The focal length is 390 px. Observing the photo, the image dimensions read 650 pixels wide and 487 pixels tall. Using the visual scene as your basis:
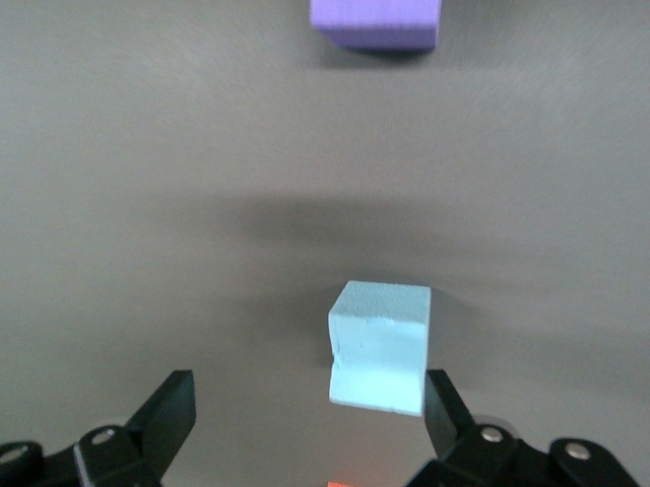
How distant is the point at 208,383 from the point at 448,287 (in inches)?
9.03

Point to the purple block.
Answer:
(375, 22)

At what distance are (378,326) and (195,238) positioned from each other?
6.75 inches

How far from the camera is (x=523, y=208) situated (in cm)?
24.9

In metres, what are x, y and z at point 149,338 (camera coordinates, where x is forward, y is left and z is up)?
(0.359, 0.163, -0.086)

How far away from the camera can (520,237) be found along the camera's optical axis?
254 mm

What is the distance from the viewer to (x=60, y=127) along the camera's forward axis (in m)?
0.32

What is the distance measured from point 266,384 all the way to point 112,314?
159 mm

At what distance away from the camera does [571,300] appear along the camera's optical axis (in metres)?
0.26

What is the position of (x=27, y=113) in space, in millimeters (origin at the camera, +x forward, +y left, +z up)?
(325, 250, 110)

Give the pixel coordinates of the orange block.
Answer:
(345, 483)

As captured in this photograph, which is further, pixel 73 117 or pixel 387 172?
pixel 73 117

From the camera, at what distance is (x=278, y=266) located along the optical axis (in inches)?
11.99

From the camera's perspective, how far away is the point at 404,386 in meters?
0.23

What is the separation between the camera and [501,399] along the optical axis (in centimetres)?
28.8

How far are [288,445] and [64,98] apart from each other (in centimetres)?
34.9

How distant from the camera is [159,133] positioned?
29.9cm

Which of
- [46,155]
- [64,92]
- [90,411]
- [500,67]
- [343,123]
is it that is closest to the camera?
[500,67]

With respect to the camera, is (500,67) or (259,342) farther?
(259,342)
